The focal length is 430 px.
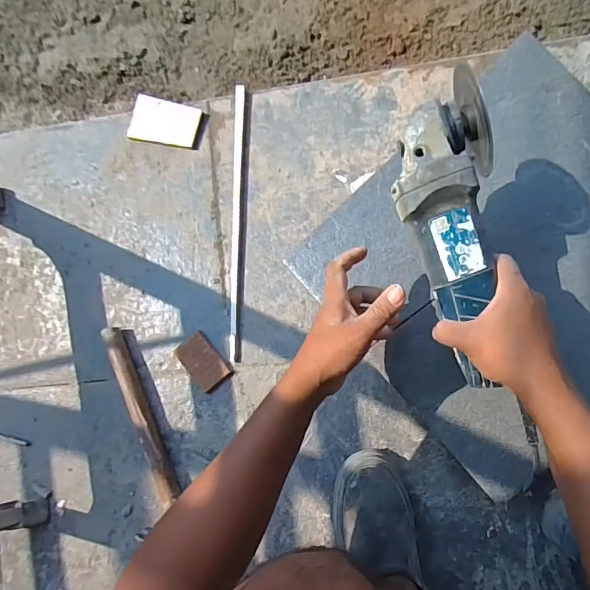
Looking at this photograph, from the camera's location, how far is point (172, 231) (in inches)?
28.22

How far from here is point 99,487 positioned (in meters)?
0.672

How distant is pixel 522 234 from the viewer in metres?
0.480

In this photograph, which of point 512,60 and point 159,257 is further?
point 159,257

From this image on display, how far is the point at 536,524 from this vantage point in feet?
1.572

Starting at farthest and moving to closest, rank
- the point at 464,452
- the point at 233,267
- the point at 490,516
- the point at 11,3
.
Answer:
the point at 11,3
the point at 233,267
the point at 490,516
the point at 464,452

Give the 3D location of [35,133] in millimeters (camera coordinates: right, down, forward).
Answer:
(-386, -232, 807)

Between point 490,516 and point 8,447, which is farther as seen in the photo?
point 8,447

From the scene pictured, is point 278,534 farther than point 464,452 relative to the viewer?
Yes

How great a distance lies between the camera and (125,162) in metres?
0.758

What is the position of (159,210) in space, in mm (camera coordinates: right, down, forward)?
(-193, -115, 729)

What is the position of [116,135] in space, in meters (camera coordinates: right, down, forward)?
(-0.257, -0.227, 0.767)

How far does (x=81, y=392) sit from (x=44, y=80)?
1.764ft

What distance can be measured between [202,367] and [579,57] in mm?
676

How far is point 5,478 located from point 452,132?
31.89 inches

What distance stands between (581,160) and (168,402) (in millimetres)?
637

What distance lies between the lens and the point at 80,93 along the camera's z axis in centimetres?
85.7

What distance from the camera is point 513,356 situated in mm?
320

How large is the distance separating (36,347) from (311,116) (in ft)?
1.795

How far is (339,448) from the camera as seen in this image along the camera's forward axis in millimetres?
573

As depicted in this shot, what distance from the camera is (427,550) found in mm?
518

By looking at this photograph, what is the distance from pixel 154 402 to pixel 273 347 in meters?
0.198

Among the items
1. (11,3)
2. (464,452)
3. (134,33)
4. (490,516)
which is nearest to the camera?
(464,452)
